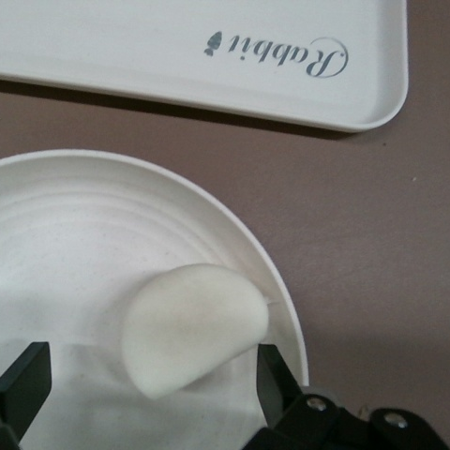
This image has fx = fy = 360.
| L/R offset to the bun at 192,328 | 1.7 cm right |
